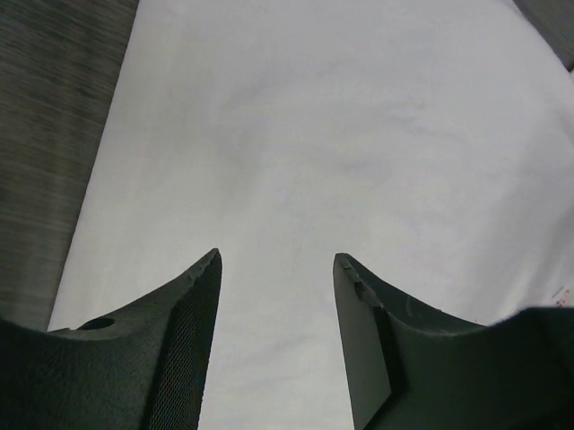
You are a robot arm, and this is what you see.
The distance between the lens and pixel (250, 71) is 23 centimetres.
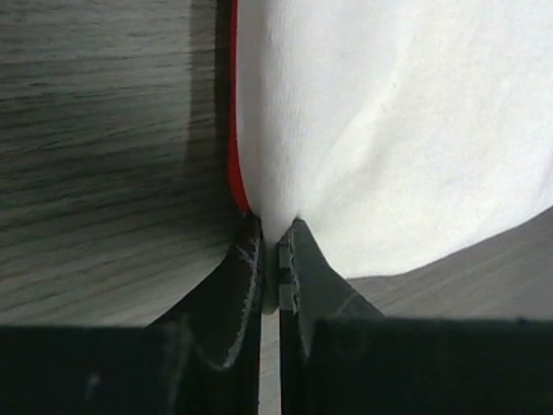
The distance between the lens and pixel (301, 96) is 13 centimetres.
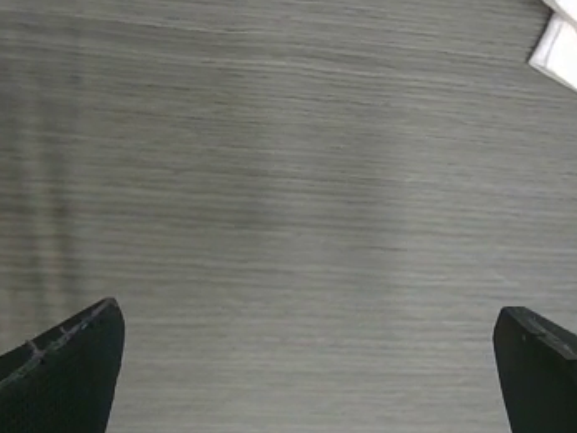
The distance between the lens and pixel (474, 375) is 27 centimetres.
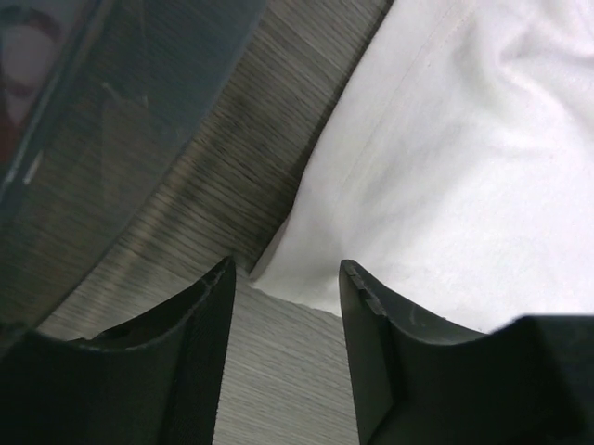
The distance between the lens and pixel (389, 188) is 15 centimetres.
